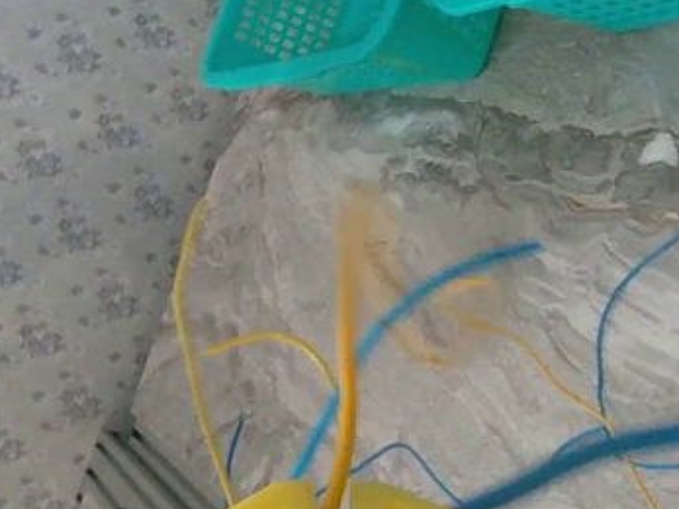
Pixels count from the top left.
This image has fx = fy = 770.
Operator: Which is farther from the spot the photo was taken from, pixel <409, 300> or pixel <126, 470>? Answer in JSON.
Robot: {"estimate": "pixel <126, 470>"}
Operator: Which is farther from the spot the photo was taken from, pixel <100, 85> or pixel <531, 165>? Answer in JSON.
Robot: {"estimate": "pixel <100, 85>"}
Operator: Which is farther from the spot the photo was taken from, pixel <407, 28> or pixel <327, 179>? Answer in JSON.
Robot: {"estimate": "pixel <327, 179>"}
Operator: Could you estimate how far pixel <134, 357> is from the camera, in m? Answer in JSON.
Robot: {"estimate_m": 0.853}
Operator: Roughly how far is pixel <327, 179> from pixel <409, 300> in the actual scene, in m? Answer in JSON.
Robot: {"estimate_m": 0.165}
